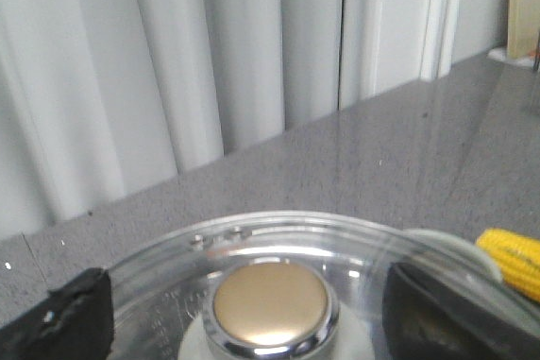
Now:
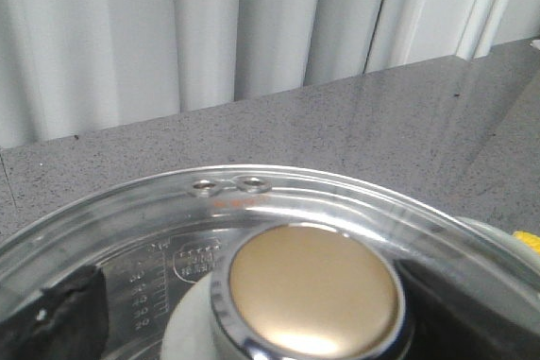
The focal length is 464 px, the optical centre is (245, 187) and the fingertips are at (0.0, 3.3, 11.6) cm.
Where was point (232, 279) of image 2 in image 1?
[216, 307]
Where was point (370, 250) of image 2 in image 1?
[306, 268]
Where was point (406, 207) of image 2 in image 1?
[354, 229]
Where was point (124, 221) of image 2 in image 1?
[141, 280]
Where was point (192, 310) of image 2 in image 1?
[194, 335]
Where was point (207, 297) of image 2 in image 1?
[201, 323]
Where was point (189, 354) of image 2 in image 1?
out of view
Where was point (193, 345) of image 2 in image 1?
[199, 359]
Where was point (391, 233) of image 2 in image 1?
[348, 252]
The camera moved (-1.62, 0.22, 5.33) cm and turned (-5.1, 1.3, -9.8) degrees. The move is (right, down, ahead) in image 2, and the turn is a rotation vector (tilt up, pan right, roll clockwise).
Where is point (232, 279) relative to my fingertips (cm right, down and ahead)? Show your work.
Same point in image 1: (216, 307)
Lens distortion: small
With the camera's turn undone = (216, 307) rotated by (5.1, -1.3, 9.8) degrees = (190, 257)
Shift in x = 190 - 232 = -42 px
Pixels from centre = 190 - 245 = -55 px
Depth = (focal length * move right - pixels from centre * move ahead) / shift = (464 * (-1.62) - (-55) * 5.33) / (-42) = (-751.68 - (-293.15)) / (-42) = -458.53 / (-42) = 10.9 cm
Right of the camera = (x - centre x) * depth / focal length = (232 - 245) * 10.9 / 464 = -0.3 cm
Down from the camera = (y - centre y) * depth / focal length = (279 - 187) * 10.9 / 464 = 2.2 cm
Offset = (right, down, depth) - fingertips = (-0.3, 2.2, 10.9) - (0.0, 3.3, 11.6) = (-0.3, -1.1, -0.7) cm
Is that point where the fingertips would close? maybe
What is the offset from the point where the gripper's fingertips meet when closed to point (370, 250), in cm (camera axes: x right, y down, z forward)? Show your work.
Same point in image 1: (306, 268)
Lens distortion: small
With the camera's turn undone = (306, 268) rotated by (5.1, -1.3, 9.8) degrees = (284, 234)
Shift in x = 284 - 370 = -86 px
Pixels from centre = 284 - 245 = 39 px
Depth = (focal length * move right - pixels from centre * move ahead) / shift = (464 * (-1.62) - 39 * 5.33) / (-86) = (-751.68 - 207.87) / (-86) = -959.55 / (-86) = 11.2 cm
Right of the camera = (x - centre x) * depth / focal length = (370 - 245) * 11.2 / 464 = 3.0 cm
Down from the camera = (y - centre y) * depth / focal length = (250 - 187) * 11.2 / 464 = 1.5 cm
Offset = (right, down, depth) - fingertips = (3.0, 1.5, 11.2) - (0.0, 3.3, 11.6) = (3.0, -1.8, -0.4) cm
Is that point where the fingertips would close? no
